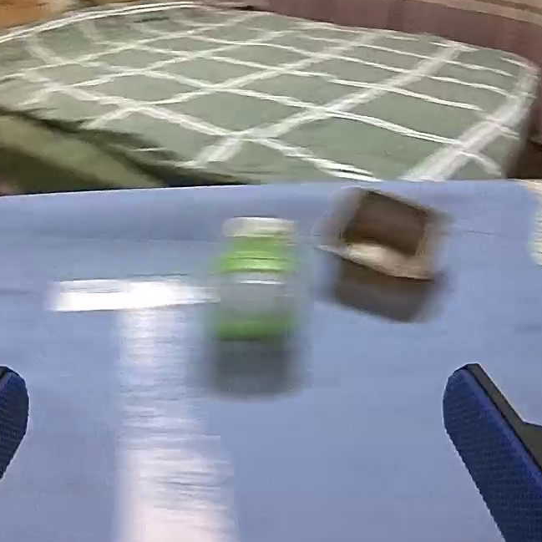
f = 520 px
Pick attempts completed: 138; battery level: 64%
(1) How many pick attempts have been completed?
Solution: 138 attempts
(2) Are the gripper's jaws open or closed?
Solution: Open
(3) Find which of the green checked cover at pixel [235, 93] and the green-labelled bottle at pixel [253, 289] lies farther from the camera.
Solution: green checked cover
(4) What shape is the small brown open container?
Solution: Roughly square, like a box
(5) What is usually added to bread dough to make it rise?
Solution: Yeast
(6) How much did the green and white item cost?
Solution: Can't tell from the photo
